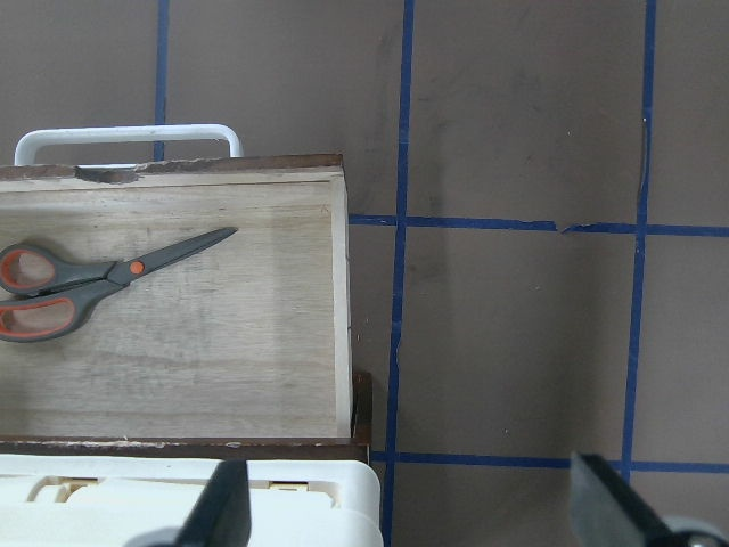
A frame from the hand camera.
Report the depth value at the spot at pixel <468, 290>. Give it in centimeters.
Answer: The depth is 53cm.
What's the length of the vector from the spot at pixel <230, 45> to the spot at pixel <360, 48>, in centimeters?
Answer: Roughly 13cm.
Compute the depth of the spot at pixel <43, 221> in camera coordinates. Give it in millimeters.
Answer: 408mm from the camera.
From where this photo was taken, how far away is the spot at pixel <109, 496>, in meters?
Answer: That's 0.28m.
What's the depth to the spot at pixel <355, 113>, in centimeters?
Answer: Looks like 52cm.
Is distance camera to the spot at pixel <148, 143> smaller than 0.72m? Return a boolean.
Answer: True
